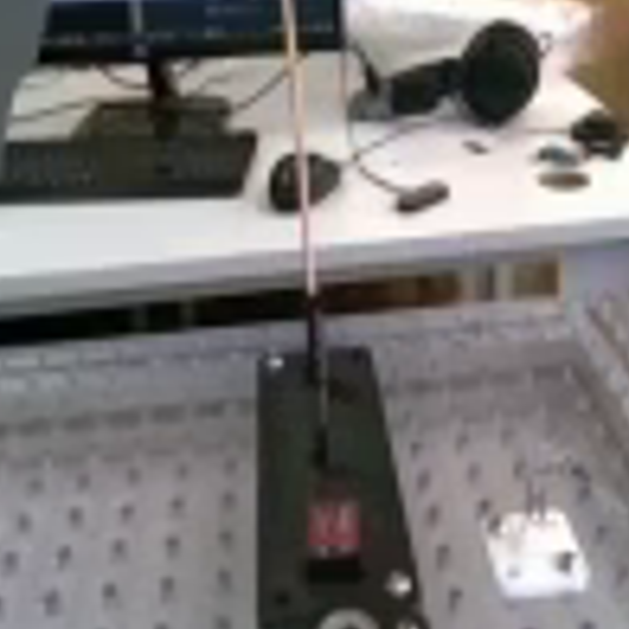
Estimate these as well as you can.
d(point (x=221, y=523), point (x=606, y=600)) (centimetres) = 18.0
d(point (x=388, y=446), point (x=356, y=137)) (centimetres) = 73.0
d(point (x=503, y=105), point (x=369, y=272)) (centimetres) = 37.0
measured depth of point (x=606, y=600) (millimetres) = 374
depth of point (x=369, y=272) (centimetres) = 89.7
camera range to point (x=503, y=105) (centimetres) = 115.4
